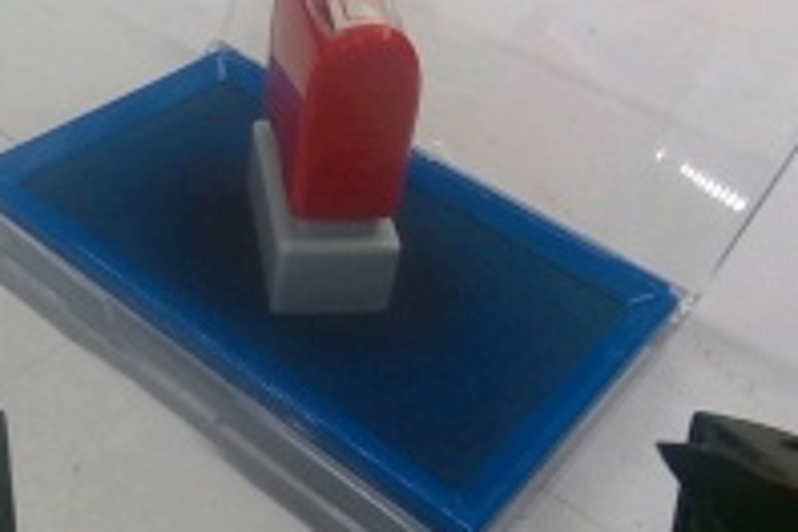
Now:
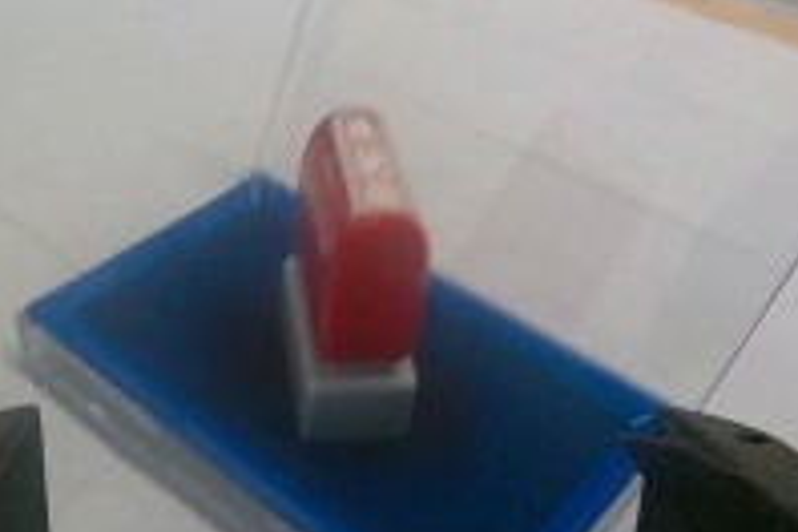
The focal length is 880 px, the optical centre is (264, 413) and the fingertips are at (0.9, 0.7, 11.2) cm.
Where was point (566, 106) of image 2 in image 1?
[547, 5]
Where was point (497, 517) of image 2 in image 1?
[488, 395]
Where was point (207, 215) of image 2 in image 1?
[166, 87]
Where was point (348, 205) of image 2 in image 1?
[330, 22]
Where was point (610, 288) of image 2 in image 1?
[599, 178]
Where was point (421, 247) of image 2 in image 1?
[411, 80]
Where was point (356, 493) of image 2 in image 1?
[333, 368]
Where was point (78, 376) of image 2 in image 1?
[23, 253]
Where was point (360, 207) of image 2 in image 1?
[343, 25]
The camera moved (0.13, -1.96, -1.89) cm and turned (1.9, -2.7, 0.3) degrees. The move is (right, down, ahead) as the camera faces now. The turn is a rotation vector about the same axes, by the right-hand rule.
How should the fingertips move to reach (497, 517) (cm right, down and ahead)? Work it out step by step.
Match in image 1: (488, 395)
Lens distortion: small
With the camera's turn undone = (488, 395) rotated by (-1.9, 2.7, -0.3) degrees = (533, 423)
Parallax in y = 423 - 517 = -94 px
Pixels from centre = 423 - 413 = 10 px
Depth = (focal length * move down - pixels from centre * move ahead) / parallax = (880 * (-1.96) - 10 * (-1.89)) / (-94) = (-1724.8 - (-18.9)) / (-94) = -1705.9 / (-94) = 18.1 cm
Right of the camera = (x - centre x) * depth / focal length = (497 - 264) * 18.1 / 880 = 4.8 cm
Down from the camera = (y - centre y) * depth / focal length = (517 - 413) * 18.1 / 880 = 2.1 cm
From the fingertips = (right, down, depth) - fingertips = (4.8, 2.1, 18.1) - (0.9, 0.7, 11.2) = (3.9, 1.4, 6.9) cm
If I closed now, would that point be between the fingertips? no
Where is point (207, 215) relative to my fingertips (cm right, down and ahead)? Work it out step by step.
Match in image 1: (166, 87)
Lens distortion: small
With the camera's turn undone = (166, 87) rotated by (-1.9, 2.7, -0.3) degrees = (207, 121)
Parallax in y = 121 - 215 = -94 px
Pixels from centre = 121 - 413 = -292 px
Depth = (focal length * move down - pixels from centre * move ahead) / parallax = (880 * (-1.96) - (-292) * (-1.89)) / (-94) = (-1724.8 - 551.88) / (-94) = -2276.68 / (-94) = 24.2 cm
Right of the camera = (x - centre x) * depth / focal length = (207 - 264) * 24.2 / 880 = -1.6 cm
Down from the camera = (y - centre y) * depth / focal length = (215 - 413) * 24.2 / 880 = -5.4 cm
From the fingertips = (right, down, depth) - fingertips = (-1.6, -5.4, 24.2) - (0.9, 0.7, 11.2) = (-2.5, -6.1, 13.0) cm
If I closed now, would that point be between the fingertips? no
